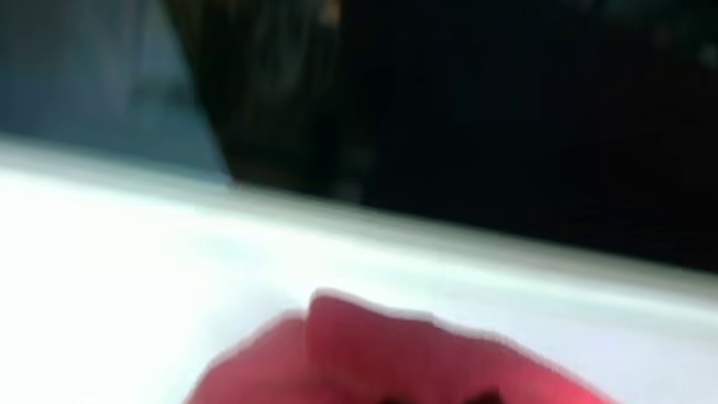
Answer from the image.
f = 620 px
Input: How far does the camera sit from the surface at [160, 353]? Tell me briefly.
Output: Approximately 0.516 m.
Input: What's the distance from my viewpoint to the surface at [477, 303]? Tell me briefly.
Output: Roughly 0.482 m.
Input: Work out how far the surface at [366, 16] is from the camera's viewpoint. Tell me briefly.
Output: 0.485 m.
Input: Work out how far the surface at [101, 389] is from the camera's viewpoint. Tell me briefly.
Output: Around 0.536 m.
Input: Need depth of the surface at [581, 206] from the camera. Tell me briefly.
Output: The camera is 0.544 m from the surface at [581, 206].
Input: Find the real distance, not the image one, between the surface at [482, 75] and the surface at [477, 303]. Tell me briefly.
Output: It's about 0.186 m.
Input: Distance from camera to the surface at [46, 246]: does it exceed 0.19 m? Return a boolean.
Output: true
